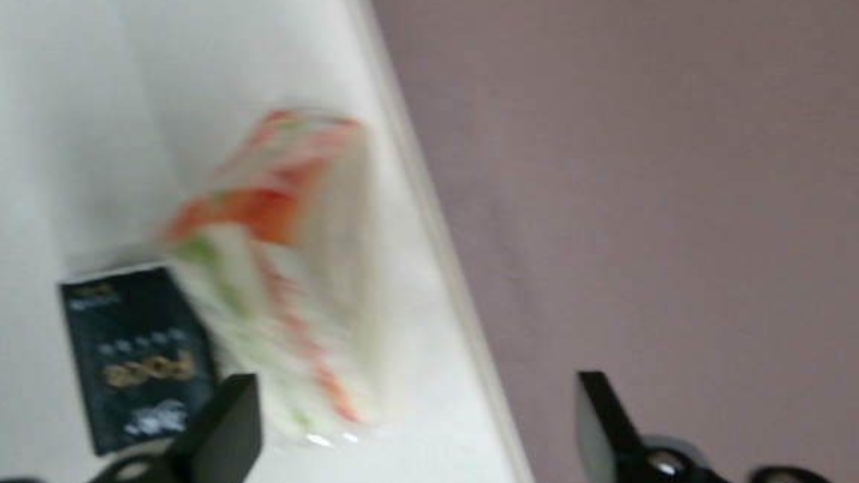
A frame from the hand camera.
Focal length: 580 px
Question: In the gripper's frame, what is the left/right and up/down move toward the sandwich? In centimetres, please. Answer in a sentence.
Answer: Move 5.3 cm to the left and 2.0 cm up to align with the sandwich.

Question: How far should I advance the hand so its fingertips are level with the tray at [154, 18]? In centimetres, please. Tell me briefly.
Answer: The tray is 12.3 cm ahead.

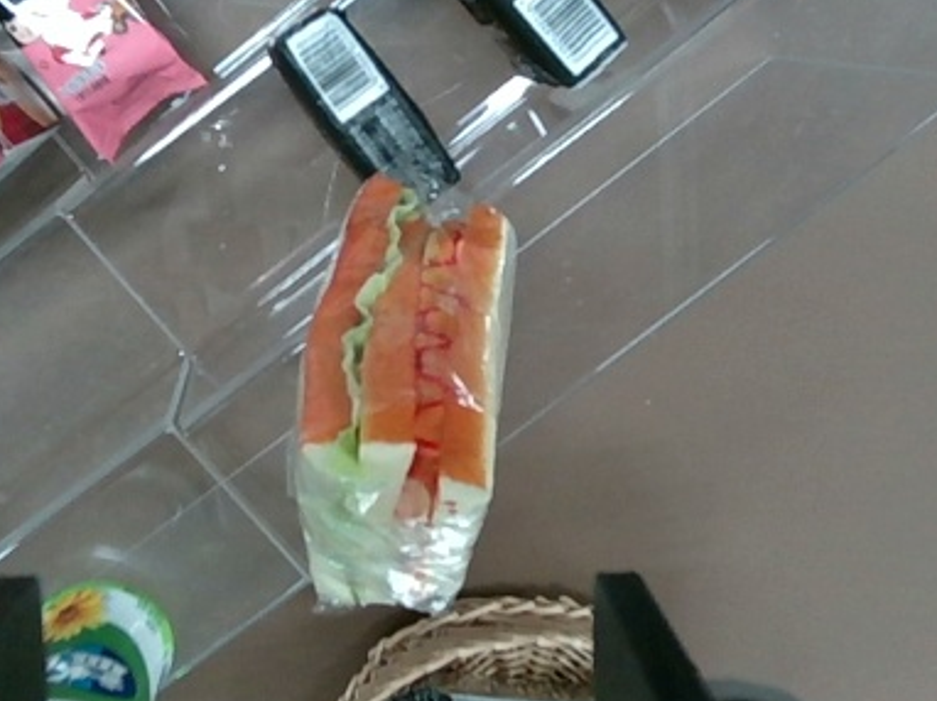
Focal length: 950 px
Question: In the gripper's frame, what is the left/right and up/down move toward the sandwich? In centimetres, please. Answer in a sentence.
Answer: Move 1.5 cm to the right and 1.3 cm up to align with the sandwich.

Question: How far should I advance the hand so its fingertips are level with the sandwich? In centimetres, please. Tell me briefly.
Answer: The sandwich is 7.3 cm ahead.

